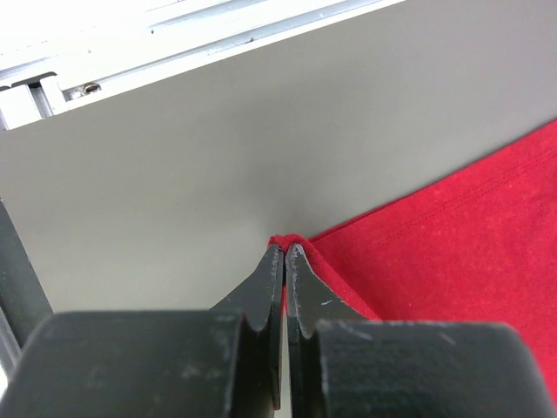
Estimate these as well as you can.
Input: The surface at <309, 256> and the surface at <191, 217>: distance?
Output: Best guess: 8 cm.
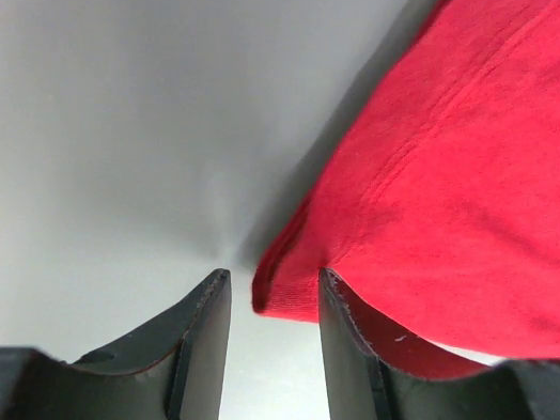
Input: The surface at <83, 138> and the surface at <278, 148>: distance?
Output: Best guess: 6 cm.
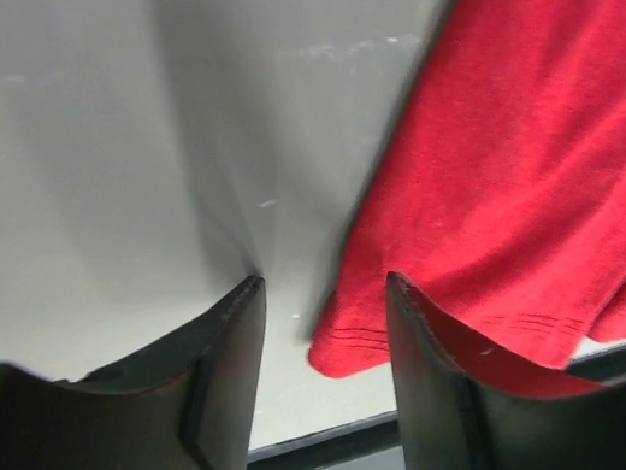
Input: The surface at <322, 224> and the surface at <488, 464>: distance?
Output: Best guess: 9 cm.
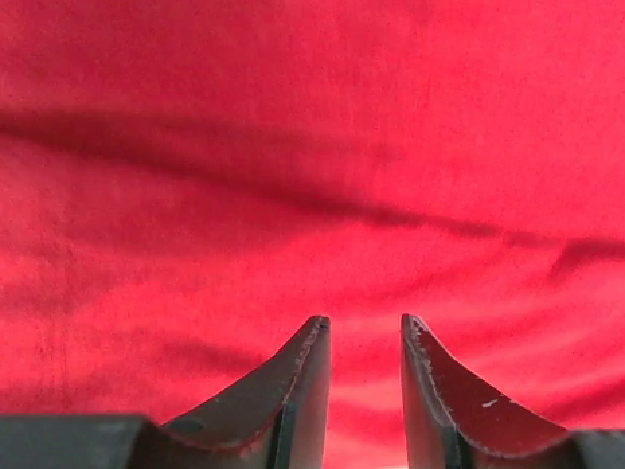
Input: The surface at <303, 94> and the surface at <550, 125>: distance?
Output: Best guess: 9 cm.
